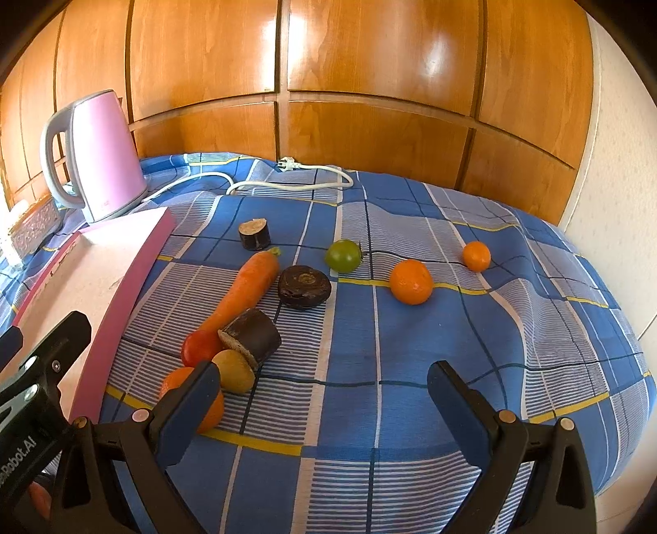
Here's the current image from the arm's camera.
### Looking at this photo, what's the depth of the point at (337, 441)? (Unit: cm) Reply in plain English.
The camera is separated from the point at (337, 441) by 12.5 centimeters.

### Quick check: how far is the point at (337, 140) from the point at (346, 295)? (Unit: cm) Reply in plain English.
The 3D distance between the point at (337, 140) and the point at (346, 295) comes to 36.6 centimeters.

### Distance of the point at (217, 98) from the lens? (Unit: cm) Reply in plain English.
Measured from the camera, the point at (217, 98) is 37.4 centimeters away.

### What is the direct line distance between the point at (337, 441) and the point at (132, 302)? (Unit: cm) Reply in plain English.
The distance from the point at (337, 441) to the point at (132, 302) is 20.3 centimeters.

